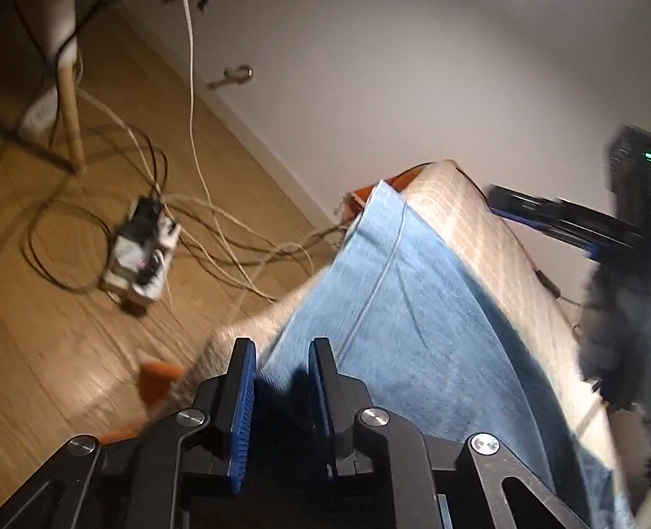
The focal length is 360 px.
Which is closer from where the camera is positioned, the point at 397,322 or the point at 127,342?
the point at 397,322

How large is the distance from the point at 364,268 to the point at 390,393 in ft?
0.229

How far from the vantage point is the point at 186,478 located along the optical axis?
0.200ft

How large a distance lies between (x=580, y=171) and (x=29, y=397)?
876mm

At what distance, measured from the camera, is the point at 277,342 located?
0.139 metres

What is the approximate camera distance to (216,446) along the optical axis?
0.072 m

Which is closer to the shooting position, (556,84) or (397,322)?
(397,322)

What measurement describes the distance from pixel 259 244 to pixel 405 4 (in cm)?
53.0

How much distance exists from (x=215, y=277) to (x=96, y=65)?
0.563 metres

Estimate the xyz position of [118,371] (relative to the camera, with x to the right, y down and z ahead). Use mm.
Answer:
(-244, 130, 370)

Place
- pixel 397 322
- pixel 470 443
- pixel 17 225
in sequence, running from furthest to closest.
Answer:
pixel 17 225, pixel 397 322, pixel 470 443

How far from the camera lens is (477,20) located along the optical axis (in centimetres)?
49.2

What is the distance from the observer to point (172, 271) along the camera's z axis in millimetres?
492

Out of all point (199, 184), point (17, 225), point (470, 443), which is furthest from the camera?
point (199, 184)

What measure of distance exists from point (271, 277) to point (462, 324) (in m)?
0.443

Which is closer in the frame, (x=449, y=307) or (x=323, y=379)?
(x=323, y=379)

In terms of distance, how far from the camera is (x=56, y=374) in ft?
1.030

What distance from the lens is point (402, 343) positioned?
0.589ft

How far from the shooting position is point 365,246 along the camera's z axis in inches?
8.27

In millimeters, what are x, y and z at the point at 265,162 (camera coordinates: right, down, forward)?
(-130, -227, 779)

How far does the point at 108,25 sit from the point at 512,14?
0.971 metres

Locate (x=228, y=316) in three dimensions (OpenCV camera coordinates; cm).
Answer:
(-14.4, 7.8, 52.3)

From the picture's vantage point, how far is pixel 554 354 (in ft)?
1.313
